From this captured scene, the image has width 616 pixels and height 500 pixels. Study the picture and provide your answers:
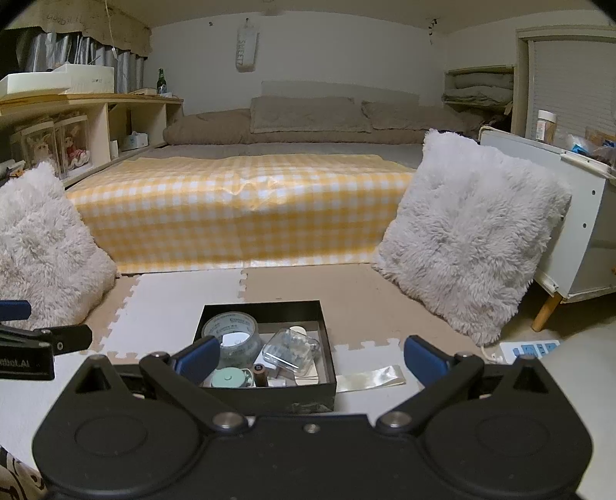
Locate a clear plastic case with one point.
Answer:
(291, 352)

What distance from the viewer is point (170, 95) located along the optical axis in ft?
4.760

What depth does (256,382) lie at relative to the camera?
0.335m

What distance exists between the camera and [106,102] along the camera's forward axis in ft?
2.444

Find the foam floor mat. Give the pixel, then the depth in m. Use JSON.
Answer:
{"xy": [173, 307], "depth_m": 0.550}

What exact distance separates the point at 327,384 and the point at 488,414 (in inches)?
11.64

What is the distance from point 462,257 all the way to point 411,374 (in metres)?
0.225

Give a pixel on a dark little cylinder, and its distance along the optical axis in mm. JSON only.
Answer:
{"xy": [260, 375], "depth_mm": 326}

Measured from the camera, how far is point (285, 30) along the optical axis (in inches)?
57.95

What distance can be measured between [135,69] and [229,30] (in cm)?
69.9

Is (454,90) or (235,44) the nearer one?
(235,44)

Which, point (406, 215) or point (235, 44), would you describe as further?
point (235, 44)

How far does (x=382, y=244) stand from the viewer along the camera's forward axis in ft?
2.243

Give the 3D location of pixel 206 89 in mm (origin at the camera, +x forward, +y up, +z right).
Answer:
(1601, 1222, -752)

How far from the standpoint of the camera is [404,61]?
5.485ft

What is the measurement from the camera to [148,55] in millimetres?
1375

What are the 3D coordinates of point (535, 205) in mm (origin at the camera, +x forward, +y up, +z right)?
(377, 104, 379)

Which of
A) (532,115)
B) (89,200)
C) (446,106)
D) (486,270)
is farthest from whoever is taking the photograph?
(446,106)

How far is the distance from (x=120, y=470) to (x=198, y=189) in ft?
2.018

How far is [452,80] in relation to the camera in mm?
1688
